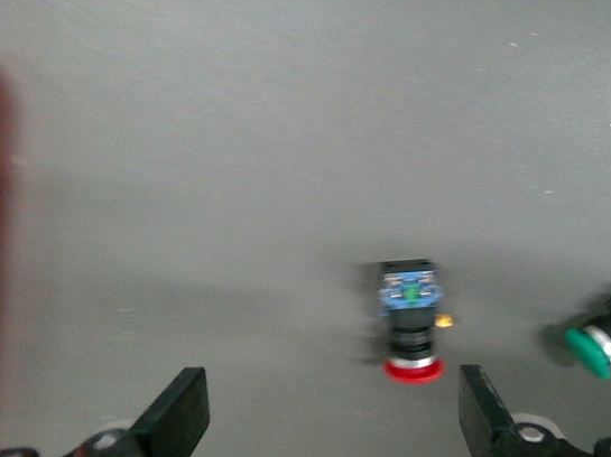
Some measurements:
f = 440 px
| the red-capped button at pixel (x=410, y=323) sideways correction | Right: 41mm. |
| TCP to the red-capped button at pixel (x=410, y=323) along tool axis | 110mm. |
